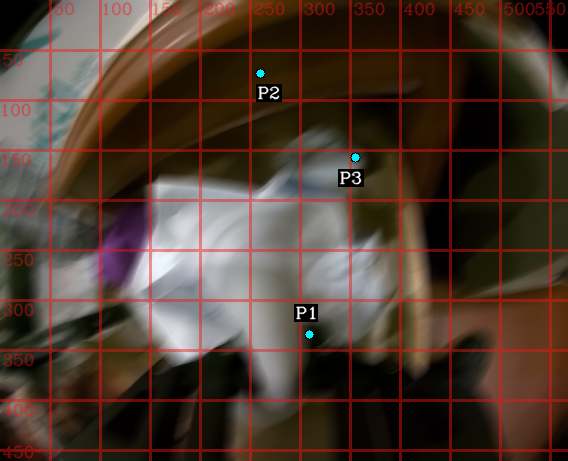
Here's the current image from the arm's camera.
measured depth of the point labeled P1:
9 cm
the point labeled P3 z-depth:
20 cm
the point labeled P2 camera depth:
8 cm
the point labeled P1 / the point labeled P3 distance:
18 cm
